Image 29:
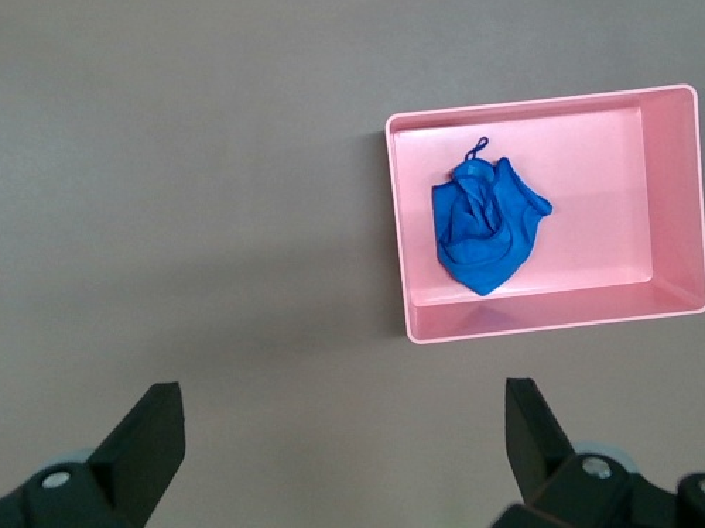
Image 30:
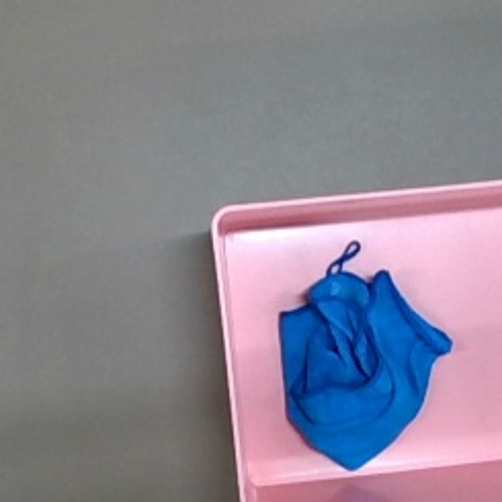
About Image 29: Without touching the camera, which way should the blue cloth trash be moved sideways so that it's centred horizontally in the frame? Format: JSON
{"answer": "left"}
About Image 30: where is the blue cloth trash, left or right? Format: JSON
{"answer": "right"}
